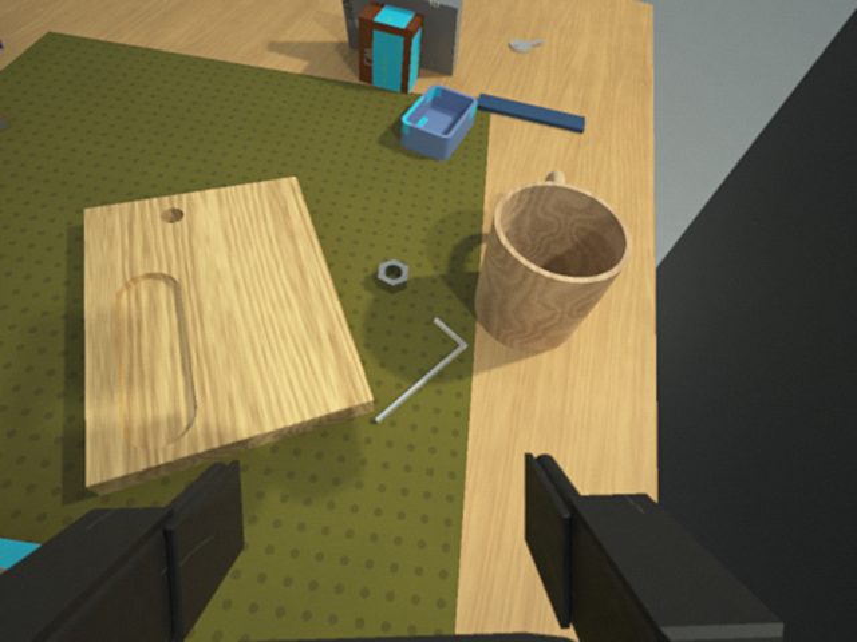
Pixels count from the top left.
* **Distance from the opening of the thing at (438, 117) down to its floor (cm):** 1.8 cm
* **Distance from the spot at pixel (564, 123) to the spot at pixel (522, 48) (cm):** 13.9 cm
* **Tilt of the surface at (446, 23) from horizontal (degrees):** 72 deg
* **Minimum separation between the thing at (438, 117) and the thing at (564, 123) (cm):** 1.9 cm
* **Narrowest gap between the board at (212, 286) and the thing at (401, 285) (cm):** 3.0 cm
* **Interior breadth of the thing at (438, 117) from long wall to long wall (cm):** 3.8 cm
